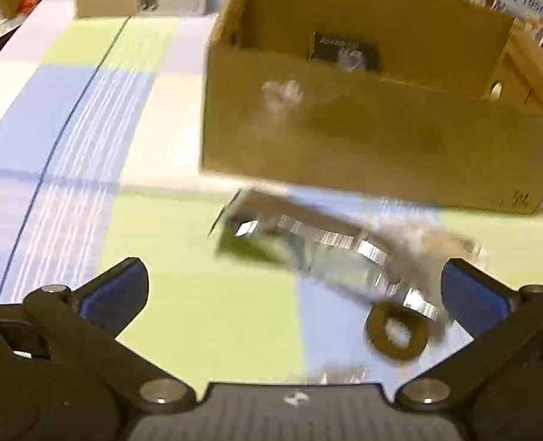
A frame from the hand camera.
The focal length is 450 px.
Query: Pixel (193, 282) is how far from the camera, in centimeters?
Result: Roughly 32.0 centimeters.
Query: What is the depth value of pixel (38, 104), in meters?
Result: Roughly 0.406 meters.
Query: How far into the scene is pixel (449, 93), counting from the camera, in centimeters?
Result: Roughly 29.8 centimeters.
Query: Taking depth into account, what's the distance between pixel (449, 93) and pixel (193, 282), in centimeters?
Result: Roughly 23.0 centimeters.
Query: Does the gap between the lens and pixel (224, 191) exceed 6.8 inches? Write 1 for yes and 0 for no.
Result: 1
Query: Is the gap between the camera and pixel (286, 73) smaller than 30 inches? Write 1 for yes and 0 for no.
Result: 1
